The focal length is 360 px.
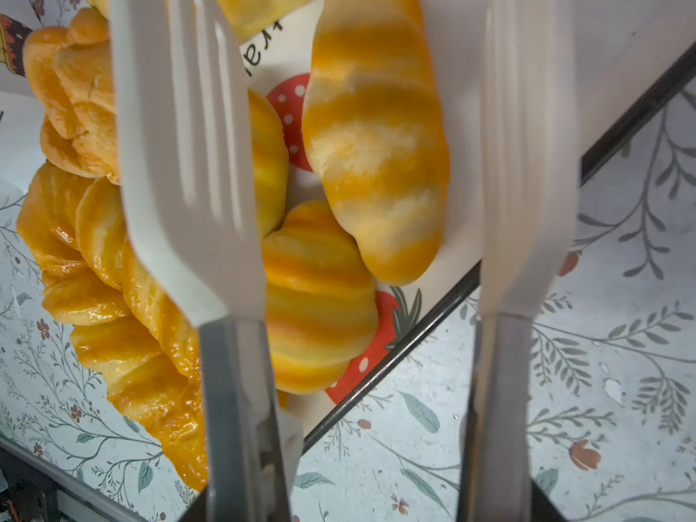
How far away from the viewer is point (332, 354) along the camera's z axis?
16.1 centimetres

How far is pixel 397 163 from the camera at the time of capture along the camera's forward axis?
0.140 meters

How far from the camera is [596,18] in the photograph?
0.125 metres

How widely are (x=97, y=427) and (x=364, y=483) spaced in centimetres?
25.8

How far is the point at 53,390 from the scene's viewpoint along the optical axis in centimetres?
36.0

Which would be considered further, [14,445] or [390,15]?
[14,445]

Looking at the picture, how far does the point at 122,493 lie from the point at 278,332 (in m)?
0.287

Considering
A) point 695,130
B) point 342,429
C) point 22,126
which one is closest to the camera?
point 695,130

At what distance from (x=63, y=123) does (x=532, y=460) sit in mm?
297

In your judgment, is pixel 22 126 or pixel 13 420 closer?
pixel 22 126

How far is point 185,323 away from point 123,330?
5.2cm

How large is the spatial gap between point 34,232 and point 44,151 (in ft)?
0.170

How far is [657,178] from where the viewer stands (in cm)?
12.6

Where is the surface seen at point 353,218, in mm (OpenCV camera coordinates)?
(3, -17, 153)

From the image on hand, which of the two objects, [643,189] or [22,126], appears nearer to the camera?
[643,189]

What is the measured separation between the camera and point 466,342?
0.171m

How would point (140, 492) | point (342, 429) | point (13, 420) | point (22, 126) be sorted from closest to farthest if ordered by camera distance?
point (342, 429), point (22, 126), point (140, 492), point (13, 420)

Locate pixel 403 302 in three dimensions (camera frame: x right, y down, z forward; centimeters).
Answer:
(2.8, 1.9, 17.6)

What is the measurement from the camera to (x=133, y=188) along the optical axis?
0.198ft

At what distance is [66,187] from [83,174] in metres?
0.031

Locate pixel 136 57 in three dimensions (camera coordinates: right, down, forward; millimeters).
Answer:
(-35, -32, 63)

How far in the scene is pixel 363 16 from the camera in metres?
0.141

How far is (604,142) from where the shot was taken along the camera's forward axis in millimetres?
119
